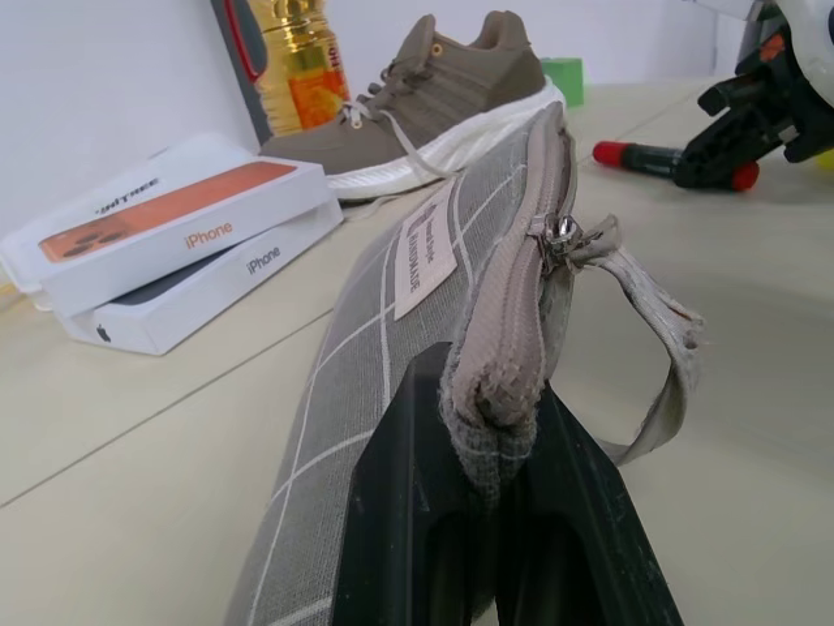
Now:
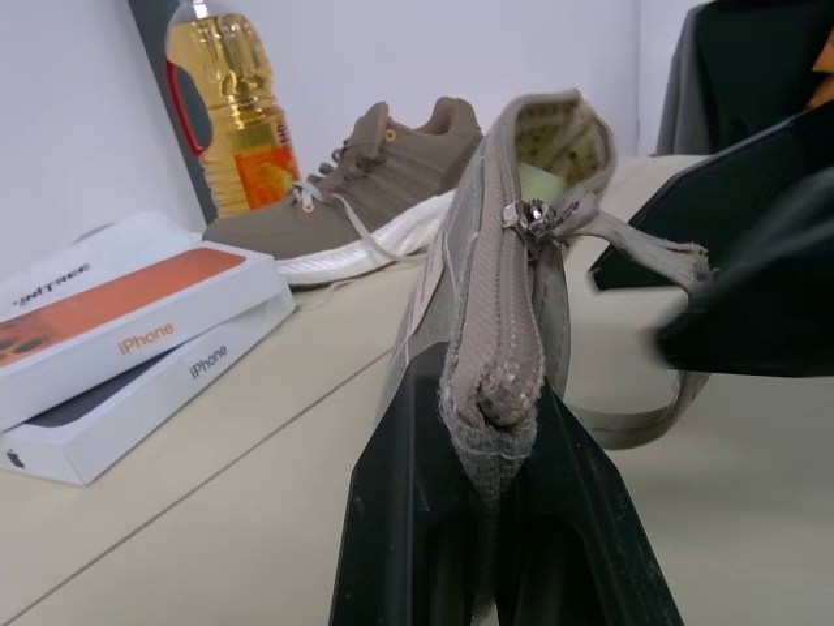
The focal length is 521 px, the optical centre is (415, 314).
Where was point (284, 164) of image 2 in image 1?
[335, 89]
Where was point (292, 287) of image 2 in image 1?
[341, 201]
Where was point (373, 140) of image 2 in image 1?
[419, 54]
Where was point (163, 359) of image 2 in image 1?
[223, 255]
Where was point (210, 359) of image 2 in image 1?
[265, 258]
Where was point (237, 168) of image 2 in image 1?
[291, 93]
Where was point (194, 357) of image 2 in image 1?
[251, 255]
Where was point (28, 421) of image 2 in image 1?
[112, 301]
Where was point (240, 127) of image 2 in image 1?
[293, 50]
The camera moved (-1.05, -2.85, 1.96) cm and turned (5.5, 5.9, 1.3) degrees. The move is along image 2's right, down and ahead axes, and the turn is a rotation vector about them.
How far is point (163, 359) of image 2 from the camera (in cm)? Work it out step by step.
In image 1: (223, 255)
Lens distortion: small
With the camera's turn undone = (223, 255) rotated by (-5.5, -5.9, -1.3) degrees = (160, 309)
Disparity in y = 309 − 359 = -50 px
Pixels from centre = 309 − 314 = -5 px
Depth = (focal length × move down − pixels from centre × move ahead) ÷ disparity = (521 × (-2.85) − (-5) × 1.96) ÷ (-50) = (-1484.85 − (-9.8)) ÷ (-50) = -1475.05 ÷ (-50) = 29.5 cm
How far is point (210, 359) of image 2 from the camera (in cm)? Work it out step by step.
In image 1: (265, 258)
Lens distortion: small
With the camera's turn undone = (265, 258) rotated by (-5.5, -5.9, -1.3) degrees = (205, 311)
Disparity in y = 311 − 359 = -48 px
Pixels from centre = 311 − 314 = -3 px
Depth = (focal length × move down − pixels from centre × move ahead) ÷ disparity = (521 × (-2.85) − (-3) × 1.96) ÷ (-48) = (-1484.85 − (-5.88)) ÷ (-48) = -1478.97 ÷ (-48) = 30.8 cm
